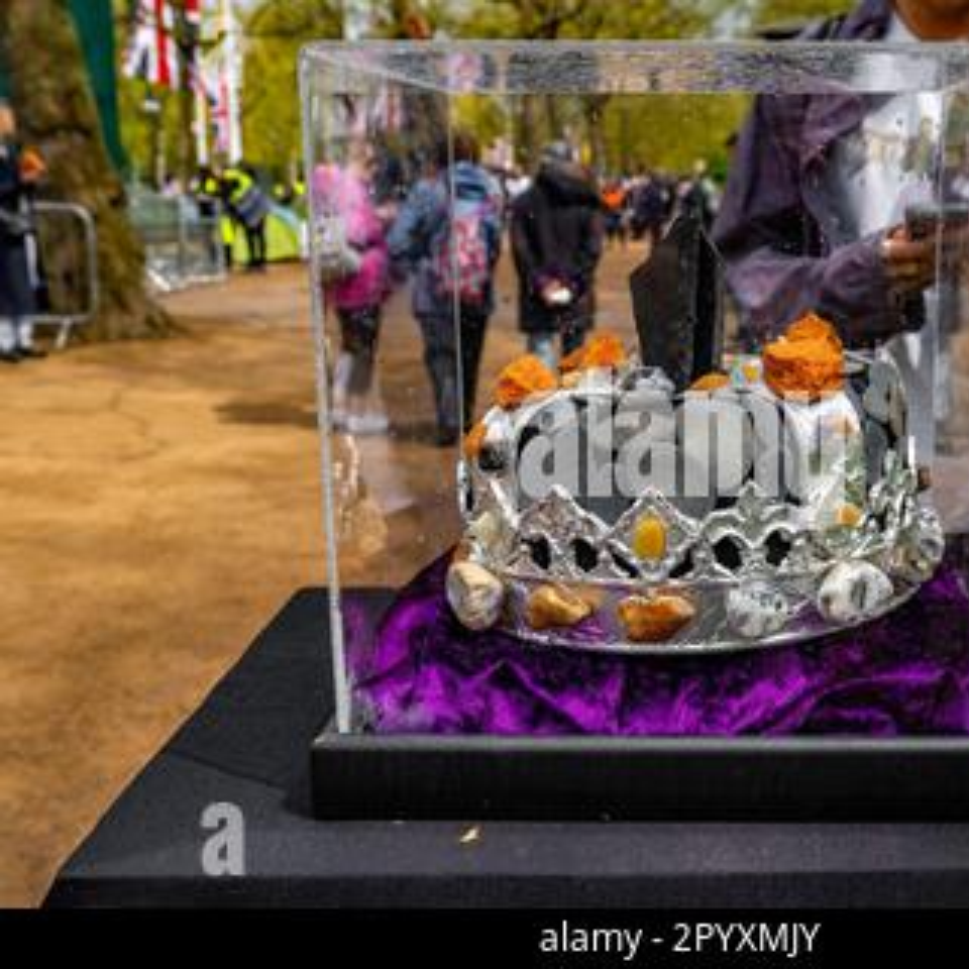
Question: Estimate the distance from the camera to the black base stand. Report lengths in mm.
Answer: 896 millimeters

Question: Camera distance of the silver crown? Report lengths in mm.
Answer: 933 millimeters

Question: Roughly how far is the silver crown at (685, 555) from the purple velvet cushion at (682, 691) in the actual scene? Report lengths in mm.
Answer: 58 millimeters

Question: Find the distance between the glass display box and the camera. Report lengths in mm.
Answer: 933 millimeters

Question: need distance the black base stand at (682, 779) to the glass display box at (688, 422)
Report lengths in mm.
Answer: 153 millimeters

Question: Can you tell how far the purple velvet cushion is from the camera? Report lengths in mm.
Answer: 933 millimeters

